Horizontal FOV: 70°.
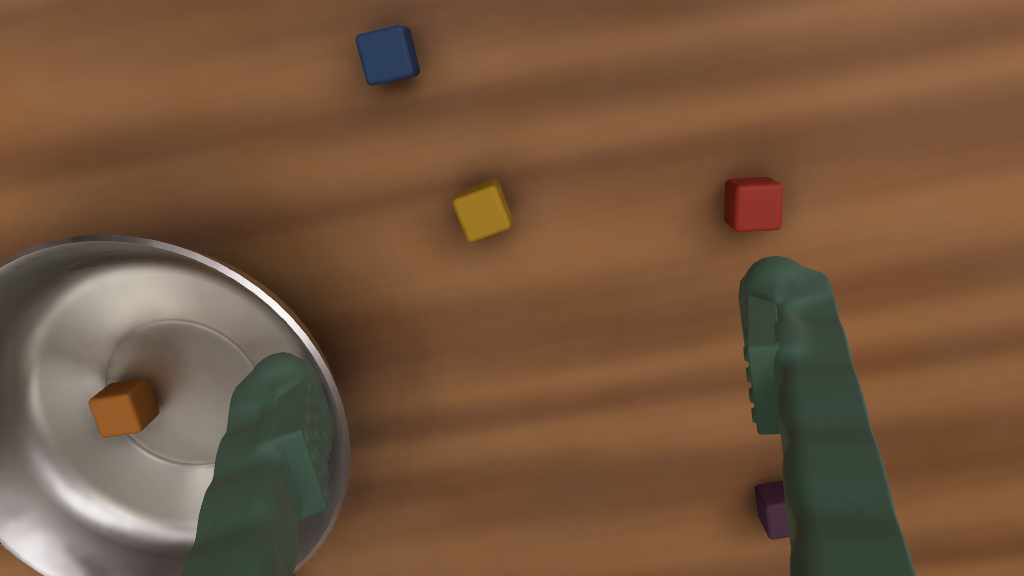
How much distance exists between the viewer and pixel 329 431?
170 millimetres

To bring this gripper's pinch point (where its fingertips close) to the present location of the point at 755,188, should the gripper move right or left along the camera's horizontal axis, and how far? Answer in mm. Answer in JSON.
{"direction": "right", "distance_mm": 86}

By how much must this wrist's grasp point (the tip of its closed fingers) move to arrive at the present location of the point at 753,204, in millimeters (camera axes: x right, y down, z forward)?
(86, -46, 101)

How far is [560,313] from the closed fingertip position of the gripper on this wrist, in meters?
0.136

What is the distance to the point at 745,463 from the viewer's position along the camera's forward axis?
32.7 cm

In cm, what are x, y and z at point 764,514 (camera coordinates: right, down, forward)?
(10.9, 9.8, 31.7)

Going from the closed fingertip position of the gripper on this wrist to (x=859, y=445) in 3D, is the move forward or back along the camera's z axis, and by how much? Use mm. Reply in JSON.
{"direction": "back", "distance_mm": 75}

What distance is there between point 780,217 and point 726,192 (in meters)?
0.023

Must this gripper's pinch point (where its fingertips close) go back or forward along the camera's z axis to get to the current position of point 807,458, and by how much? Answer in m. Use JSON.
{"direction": "back", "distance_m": 0.076}

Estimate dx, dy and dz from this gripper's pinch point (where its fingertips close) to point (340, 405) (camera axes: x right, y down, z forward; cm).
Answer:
(-6.7, 2.8, 10.0)

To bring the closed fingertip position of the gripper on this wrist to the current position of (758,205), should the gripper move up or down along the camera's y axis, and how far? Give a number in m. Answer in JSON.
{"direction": "up", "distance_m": 0.046}

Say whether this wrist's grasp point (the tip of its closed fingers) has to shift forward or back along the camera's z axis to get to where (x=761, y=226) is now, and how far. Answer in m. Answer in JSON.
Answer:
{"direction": "forward", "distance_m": 0.103}

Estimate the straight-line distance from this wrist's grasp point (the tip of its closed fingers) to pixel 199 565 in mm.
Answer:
87

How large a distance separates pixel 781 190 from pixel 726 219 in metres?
0.024

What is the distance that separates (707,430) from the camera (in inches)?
12.70

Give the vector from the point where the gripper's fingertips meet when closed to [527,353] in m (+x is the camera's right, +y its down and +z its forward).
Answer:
(0.003, 0.013, 0.141)

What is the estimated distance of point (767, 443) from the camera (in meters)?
0.324

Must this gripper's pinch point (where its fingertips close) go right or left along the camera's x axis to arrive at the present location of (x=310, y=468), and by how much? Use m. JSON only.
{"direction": "left", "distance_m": 0.042}

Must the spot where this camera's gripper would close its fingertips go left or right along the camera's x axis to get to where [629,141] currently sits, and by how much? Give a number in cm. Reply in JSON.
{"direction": "right", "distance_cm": 4.2}

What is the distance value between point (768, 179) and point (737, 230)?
0.024m
